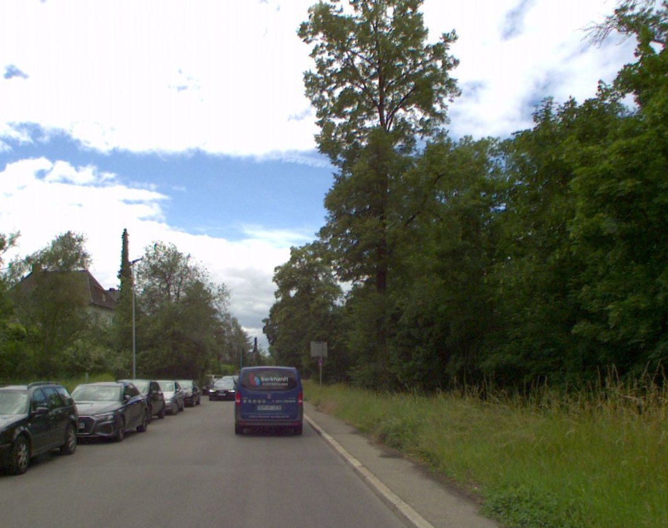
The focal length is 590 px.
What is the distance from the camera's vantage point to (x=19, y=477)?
8144 millimetres

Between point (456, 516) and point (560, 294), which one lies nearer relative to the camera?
point (456, 516)

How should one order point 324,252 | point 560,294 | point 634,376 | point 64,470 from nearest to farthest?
point 64,470 < point 634,376 < point 560,294 < point 324,252

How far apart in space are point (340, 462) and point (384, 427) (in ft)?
9.33

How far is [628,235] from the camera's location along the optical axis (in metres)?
13.8

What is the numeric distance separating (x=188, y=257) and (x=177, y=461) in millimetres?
44303

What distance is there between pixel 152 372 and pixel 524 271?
41.4 m

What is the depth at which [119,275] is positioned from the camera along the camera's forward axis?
64.5 meters

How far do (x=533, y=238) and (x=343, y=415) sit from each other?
8631 millimetres

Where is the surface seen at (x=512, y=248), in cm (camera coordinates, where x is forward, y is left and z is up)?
(2350, -649, 43)

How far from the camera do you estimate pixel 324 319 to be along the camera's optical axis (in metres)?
56.6

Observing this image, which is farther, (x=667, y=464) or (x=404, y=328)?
(x=404, y=328)

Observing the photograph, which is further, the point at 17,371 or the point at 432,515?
the point at 17,371

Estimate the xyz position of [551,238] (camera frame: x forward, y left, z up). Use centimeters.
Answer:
(2082, -696, 67)

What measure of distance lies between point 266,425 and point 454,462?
258 inches

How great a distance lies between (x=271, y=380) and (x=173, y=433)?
343cm

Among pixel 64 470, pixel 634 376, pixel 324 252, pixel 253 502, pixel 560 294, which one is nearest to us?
pixel 253 502

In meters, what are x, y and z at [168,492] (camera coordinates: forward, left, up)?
(7.23, 2.18, -2.95)

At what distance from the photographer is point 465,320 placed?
30.8 metres

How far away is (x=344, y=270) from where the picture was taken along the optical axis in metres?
28.6

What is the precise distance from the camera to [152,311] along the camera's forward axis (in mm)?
53282

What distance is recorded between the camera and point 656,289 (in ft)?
44.3

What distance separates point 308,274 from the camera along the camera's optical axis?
5969 cm
